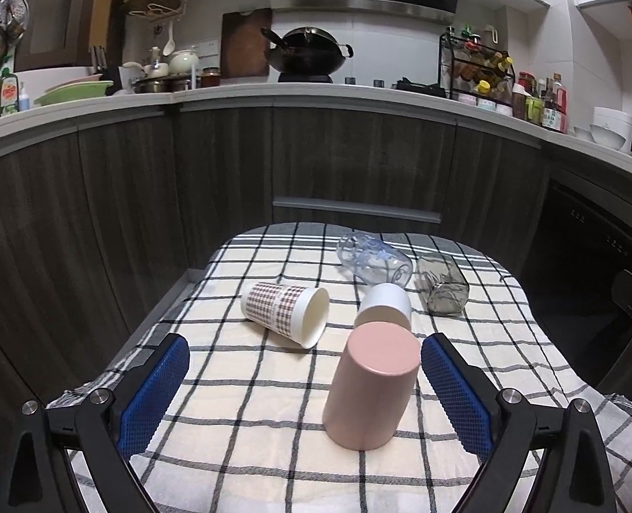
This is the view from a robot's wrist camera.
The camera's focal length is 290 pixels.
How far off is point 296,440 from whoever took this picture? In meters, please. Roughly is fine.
0.22
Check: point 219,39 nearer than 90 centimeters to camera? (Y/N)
N
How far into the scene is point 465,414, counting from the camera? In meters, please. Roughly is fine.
0.07
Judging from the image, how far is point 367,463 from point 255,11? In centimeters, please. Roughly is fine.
166
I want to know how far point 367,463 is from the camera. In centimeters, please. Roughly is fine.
20
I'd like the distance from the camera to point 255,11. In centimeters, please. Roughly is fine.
103
